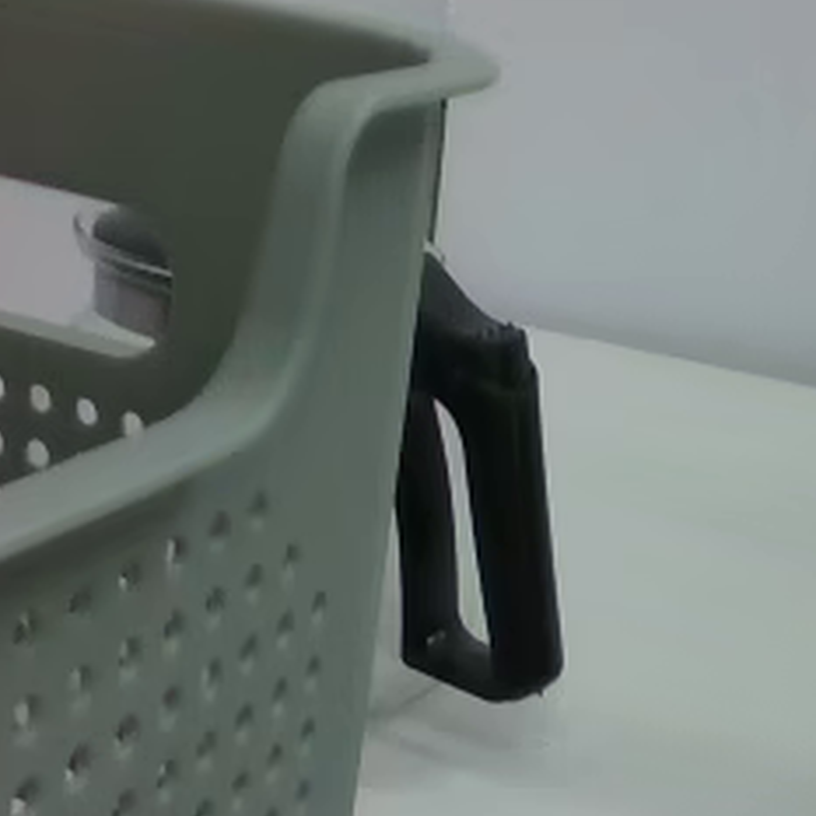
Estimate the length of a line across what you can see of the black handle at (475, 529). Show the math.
True size ≈ 9.7 cm
Edge pixels: (463, 294), (485, 699)
Size in the image = √((485 - 463)² + (699 - 294)²) = 406 px
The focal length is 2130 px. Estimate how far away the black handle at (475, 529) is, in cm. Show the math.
Depth = focal length × true size / size in the image = 2130 × 9.7 / 406 = 50.9 cm
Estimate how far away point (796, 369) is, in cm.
90.4
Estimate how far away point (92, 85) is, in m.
0.350
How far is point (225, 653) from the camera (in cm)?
27.4
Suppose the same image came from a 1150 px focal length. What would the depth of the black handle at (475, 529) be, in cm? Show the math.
Depth = focal length × true size / size in the image = 1150 × 9.7 / 406 = 27.5 cm
